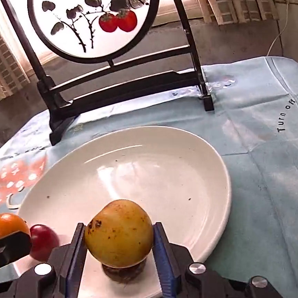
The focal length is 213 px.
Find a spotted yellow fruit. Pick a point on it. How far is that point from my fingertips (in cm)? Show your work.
Where the fingertips would meet: pixel (122, 233), depth: about 12.9 cm
Spotted yellow fruit: pixel (120, 233), depth: about 10.3 cm
Forward = object depth - fingertip depth = 10.3 - 12.9 = -2.6 cm
Right of the fingertips: about -0.2 cm
Down from the fingertips: about -0.7 cm
Straight-line distance = sqrt(forward^2 + right^2 + down^2) = sqrt((-2.6)^2 + (-0.2)^2 + (-0.7)^2) = 2.7 cm
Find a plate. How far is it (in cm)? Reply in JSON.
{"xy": [141, 171], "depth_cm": 27.8}
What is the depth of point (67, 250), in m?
0.095
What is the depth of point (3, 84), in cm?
99.8
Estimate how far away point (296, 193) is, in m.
0.152
